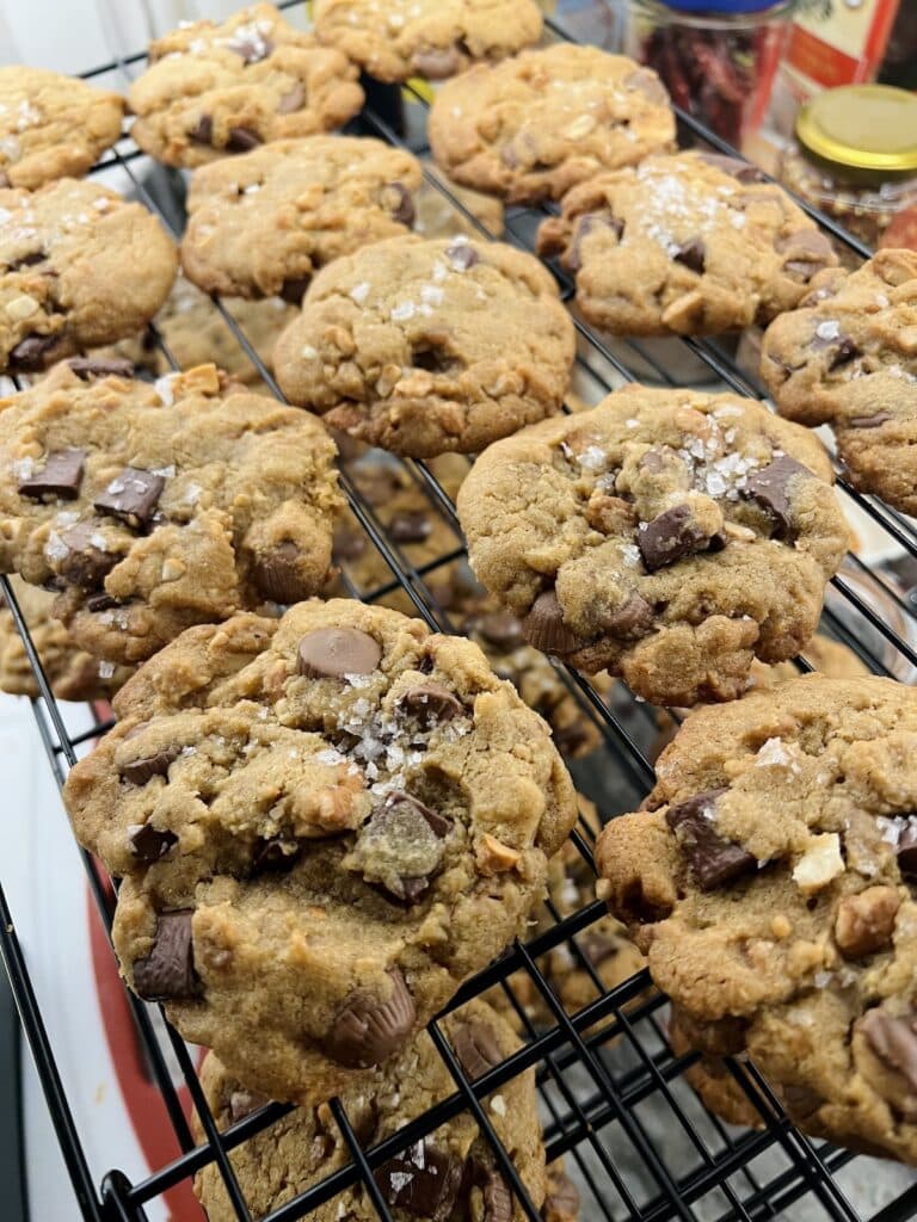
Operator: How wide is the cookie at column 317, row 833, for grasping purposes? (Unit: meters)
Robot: My estimate is 0.086 meters.
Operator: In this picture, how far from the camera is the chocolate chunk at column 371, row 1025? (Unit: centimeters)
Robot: The depth is 26.0 centimeters.
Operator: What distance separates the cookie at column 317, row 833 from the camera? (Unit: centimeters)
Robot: Its depth is about 27.7 centimeters.
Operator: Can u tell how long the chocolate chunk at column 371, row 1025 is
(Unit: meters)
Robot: About 0.017 meters, I think.
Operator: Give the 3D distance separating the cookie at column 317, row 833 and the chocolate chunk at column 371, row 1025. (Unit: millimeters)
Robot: Just about 36 millimeters.
